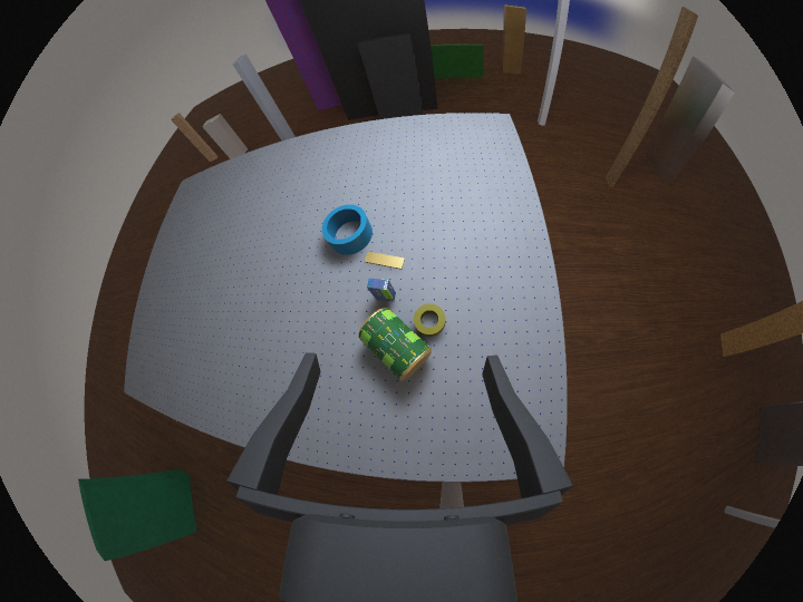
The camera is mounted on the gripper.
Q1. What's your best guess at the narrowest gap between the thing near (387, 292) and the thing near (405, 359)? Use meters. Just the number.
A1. 0.024

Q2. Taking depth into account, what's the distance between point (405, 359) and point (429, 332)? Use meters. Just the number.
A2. 0.083

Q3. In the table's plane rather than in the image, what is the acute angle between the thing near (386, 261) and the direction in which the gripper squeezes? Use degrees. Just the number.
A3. 15

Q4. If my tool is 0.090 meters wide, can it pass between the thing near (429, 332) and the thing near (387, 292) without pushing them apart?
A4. no

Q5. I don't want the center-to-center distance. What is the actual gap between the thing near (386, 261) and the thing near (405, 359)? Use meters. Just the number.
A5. 0.097

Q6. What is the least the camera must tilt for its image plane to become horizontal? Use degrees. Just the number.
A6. 20

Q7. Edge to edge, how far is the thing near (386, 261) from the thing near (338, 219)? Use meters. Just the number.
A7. 0.015

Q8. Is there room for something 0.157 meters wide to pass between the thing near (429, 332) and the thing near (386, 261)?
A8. no

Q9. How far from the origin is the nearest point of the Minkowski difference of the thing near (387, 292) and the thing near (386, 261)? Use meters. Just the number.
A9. 0.050

